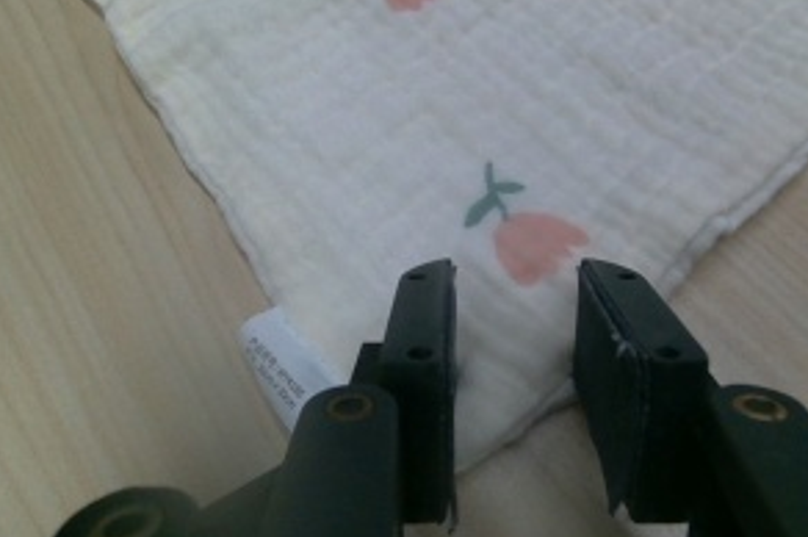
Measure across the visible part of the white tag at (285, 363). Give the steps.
Real size ≈ 1.1 cm
Opposite edges: (261, 382), (307, 346)
Size in the image = √((307 − 261)² + (382 − 346)²) = 58 px
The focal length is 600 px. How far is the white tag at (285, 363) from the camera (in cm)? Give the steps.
Depth = focal length × real size / size in the image = 600 × 1.1 / 58 = 11.4 cm
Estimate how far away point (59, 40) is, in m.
0.150
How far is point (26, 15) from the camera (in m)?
0.155
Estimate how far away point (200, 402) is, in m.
0.113
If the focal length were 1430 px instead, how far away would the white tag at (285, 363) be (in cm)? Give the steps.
Depth = focal length × real size / size in the image = 1430 × 1.1 / 58 = 27.1 cm
